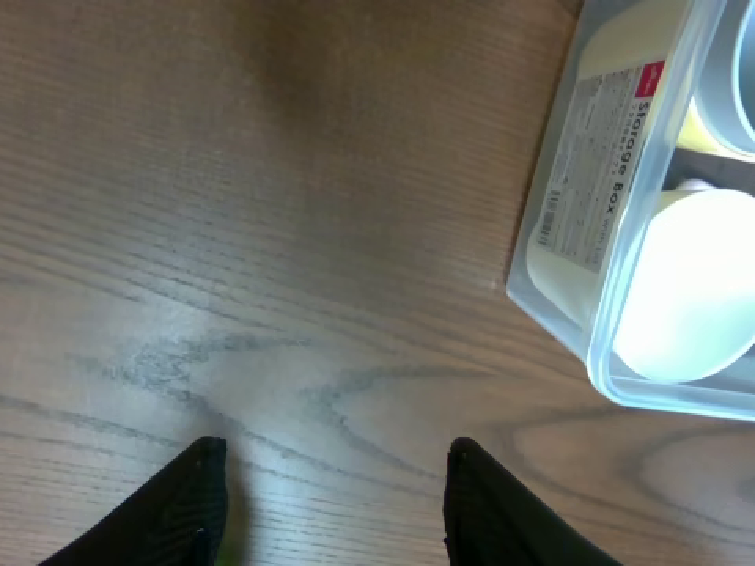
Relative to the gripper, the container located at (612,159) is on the right.
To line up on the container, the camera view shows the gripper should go up.
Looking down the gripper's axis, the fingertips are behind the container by five inches.
